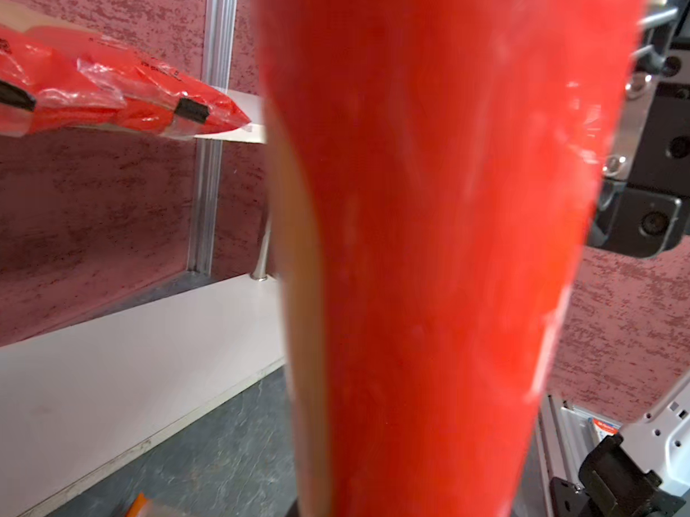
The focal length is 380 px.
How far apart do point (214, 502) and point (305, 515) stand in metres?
0.419

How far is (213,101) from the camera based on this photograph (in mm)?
241

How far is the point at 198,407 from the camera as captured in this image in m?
0.431

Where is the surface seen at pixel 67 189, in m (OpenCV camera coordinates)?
(-0.368, -0.086, 0.577)

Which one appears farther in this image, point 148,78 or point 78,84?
point 148,78

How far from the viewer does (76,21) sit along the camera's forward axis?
0.521m

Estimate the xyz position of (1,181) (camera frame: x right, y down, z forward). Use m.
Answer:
(-0.390, -0.082, 0.505)

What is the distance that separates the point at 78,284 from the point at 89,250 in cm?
5.1

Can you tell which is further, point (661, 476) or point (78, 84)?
point (661, 476)

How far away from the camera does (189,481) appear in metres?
0.423

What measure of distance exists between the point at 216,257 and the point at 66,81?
2.381ft

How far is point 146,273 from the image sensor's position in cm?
76.1

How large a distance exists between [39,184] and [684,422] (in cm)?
77.5

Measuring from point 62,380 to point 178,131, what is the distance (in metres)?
0.328

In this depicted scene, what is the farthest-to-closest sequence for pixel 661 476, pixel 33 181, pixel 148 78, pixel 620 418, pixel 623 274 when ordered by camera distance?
pixel 620 418 → pixel 623 274 → pixel 33 181 → pixel 661 476 → pixel 148 78

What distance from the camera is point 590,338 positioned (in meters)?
0.633

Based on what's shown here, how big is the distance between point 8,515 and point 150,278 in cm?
50.2

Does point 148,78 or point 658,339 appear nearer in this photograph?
point 148,78

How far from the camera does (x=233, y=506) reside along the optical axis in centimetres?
40.6

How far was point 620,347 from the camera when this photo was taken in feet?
2.029

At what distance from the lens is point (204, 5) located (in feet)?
2.279

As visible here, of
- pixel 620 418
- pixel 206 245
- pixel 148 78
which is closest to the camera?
pixel 148 78

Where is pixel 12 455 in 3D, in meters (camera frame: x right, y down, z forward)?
(-0.270, 0.154, 0.351)
